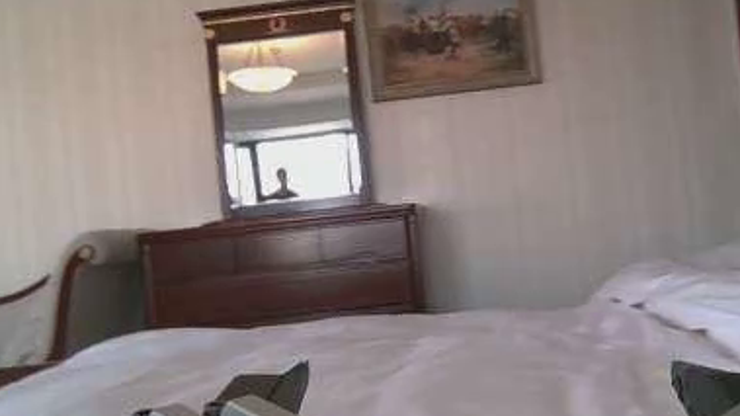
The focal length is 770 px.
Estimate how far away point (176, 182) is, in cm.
353.5
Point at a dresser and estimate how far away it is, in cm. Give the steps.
Position in the image: (280, 268)
Endpoints: (144, 281), (417, 256)
Apparent span = √((417 − 144)² + (281 − 256)²) = 274 px
Real span ≈ 110.3 cm
Distance from the camera = focal length × real span ÷ apparent span = 770 × 110.3 ÷ 274 = 310.0 cm
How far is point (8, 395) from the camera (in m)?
1.12
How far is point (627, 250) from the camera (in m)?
3.51
